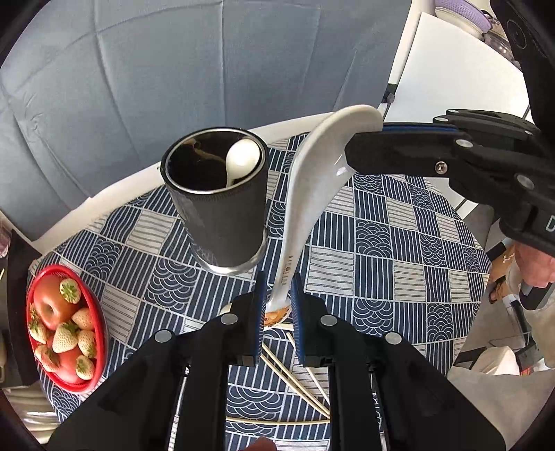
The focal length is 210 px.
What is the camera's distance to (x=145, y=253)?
29.0cm

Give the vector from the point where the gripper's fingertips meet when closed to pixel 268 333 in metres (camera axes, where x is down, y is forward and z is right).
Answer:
(0.105, 0.121, -0.010)

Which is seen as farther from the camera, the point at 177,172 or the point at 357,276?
the point at 357,276

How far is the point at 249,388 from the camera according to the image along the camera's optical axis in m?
0.208

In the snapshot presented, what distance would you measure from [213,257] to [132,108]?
0.294 metres

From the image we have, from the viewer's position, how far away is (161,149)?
371 millimetres

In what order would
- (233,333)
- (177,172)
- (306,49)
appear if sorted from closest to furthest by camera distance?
(233,333), (177,172), (306,49)

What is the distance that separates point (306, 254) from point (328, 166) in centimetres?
24.5

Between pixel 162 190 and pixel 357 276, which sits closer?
pixel 357 276

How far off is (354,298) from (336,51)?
54.0 centimetres

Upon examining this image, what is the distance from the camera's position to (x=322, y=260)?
31.6 cm

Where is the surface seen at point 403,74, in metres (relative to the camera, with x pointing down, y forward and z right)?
(-0.565, 0.538, 0.475)

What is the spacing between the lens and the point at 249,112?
423 mm

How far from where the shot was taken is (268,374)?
22.0cm

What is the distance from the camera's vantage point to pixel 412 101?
0.576m

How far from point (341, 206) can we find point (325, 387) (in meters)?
0.301

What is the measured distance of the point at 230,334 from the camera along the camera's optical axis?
0.236 feet

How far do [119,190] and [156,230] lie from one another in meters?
0.159

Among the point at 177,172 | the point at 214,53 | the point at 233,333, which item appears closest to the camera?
the point at 233,333

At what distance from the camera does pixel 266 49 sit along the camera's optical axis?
30.9cm

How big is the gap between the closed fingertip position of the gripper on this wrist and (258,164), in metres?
0.120

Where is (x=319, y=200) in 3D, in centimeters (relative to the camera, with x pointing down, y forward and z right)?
(-1.1, 9.3, 1.9)

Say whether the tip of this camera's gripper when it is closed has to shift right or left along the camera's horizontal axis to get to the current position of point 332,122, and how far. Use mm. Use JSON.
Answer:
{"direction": "right", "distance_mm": 20}

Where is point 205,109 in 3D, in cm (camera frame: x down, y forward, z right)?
(-22.9, 35.9, -13.9)

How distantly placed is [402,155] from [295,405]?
0.285 meters

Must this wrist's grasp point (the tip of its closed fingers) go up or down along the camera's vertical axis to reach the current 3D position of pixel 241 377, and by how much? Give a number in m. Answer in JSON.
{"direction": "down", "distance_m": 0.154}

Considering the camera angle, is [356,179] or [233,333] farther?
[356,179]
